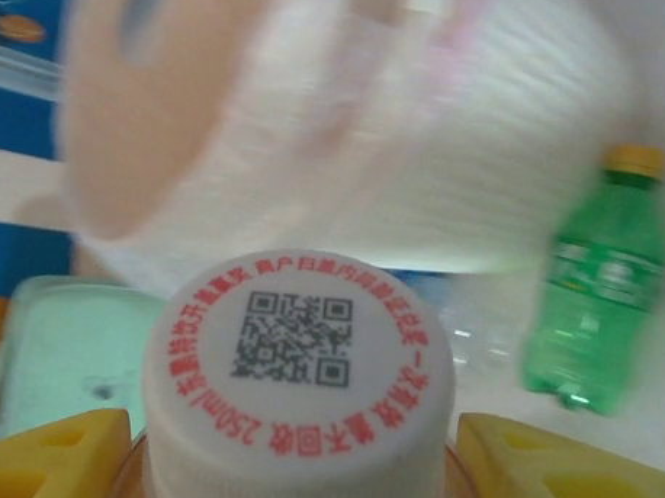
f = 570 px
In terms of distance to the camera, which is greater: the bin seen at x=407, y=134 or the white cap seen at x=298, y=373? The bin is more distant.
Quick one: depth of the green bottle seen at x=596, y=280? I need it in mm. 322 mm from the camera.
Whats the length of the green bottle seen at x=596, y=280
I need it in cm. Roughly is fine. Approximately 16 cm.
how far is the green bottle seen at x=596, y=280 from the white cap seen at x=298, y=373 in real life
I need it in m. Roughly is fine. ~0.31 m
